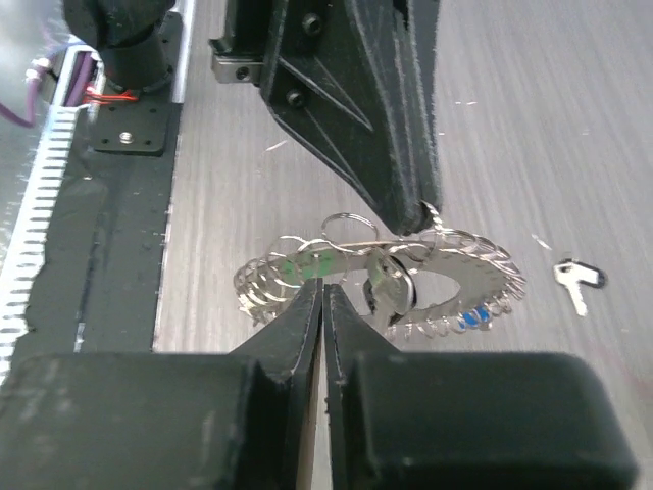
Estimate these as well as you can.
the silvery key located at [392, 291] lateral displacement: 2.9 cm to the right
